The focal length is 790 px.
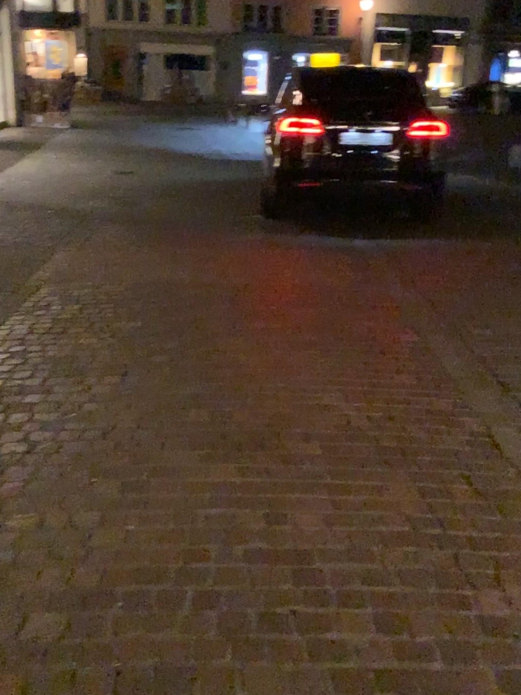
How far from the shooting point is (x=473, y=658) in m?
2.05

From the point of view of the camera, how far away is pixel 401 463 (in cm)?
312

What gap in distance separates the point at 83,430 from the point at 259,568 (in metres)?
1.23

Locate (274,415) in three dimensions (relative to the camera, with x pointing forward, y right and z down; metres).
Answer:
(3.50, 0.06, 0.30)

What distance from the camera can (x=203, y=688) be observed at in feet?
6.26

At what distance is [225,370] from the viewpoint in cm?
403

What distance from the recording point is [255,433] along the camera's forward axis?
3312 millimetres

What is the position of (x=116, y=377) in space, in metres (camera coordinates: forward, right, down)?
(3.91, -0.71, 0.15)

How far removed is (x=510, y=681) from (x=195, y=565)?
0.94m

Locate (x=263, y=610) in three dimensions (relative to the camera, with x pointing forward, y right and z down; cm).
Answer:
(220, 1, 73)

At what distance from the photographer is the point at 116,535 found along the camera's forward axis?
2556 millimetres

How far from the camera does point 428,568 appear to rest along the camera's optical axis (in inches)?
95.8

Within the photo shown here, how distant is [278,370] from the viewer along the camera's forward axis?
13.3 feet

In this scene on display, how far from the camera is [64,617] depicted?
2152 mm

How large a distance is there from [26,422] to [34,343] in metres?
1.10
